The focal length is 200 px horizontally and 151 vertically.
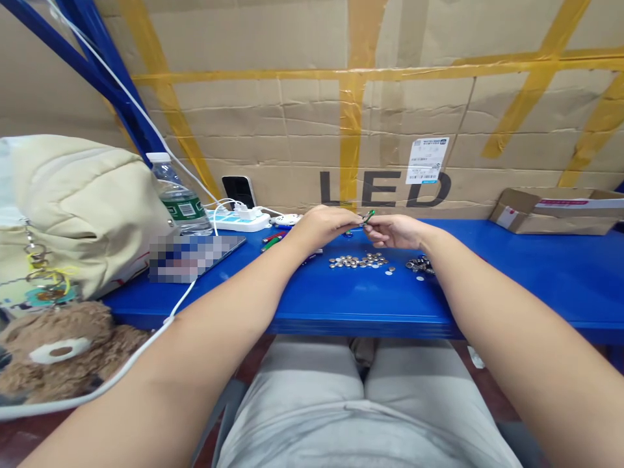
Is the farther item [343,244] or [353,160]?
[353,160]

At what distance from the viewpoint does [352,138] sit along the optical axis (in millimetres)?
446

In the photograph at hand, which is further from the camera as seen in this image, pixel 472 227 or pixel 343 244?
pixel 472 227

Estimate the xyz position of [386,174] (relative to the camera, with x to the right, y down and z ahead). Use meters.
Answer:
(0.186, -0.195, 0.490)

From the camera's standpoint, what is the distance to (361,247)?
1.321 ft

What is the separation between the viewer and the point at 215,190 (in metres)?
0.570

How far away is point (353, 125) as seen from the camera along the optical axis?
1.415 feet

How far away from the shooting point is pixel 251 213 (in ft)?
1.681

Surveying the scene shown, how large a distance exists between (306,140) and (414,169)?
0.877ft

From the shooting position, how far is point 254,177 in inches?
21.53

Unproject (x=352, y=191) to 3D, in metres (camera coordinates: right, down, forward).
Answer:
(0.109, -0.150, 0.533)

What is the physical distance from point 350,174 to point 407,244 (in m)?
0.293

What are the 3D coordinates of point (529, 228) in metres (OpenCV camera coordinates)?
(0.495, -0.018, 0.417)

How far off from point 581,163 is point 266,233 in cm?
76.8

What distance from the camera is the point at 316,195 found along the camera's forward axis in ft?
1.827

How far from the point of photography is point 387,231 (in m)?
0.345

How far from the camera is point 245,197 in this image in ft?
2.038

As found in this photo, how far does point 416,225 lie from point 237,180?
0.522 meters

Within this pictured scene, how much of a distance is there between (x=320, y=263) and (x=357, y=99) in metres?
0.430

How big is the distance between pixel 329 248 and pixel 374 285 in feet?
0.452
